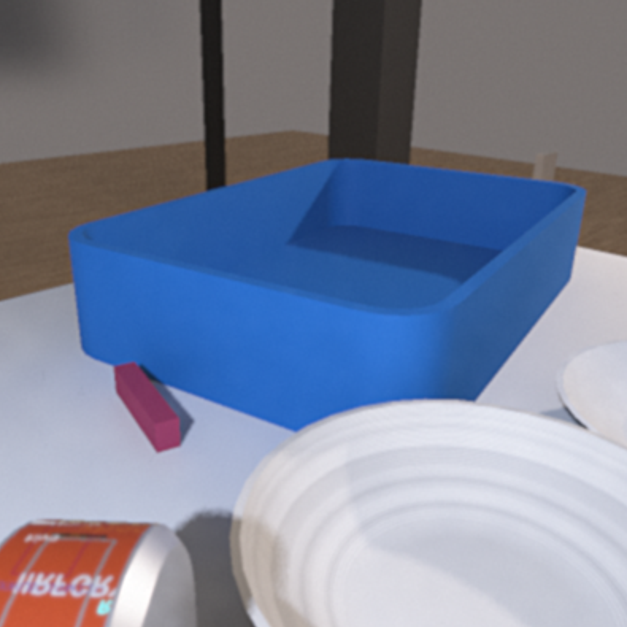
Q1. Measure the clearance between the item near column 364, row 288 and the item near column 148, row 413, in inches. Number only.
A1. 0.4

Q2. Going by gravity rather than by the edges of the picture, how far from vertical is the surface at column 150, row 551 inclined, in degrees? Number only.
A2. 43

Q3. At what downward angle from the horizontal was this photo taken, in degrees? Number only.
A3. 22

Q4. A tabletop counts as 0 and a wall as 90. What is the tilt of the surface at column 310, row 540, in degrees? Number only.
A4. 36

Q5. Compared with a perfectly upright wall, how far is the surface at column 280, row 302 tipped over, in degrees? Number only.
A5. 0

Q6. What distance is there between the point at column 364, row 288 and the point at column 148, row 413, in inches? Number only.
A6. 8.9

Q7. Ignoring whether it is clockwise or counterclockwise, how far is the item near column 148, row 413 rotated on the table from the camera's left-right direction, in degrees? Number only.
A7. 58

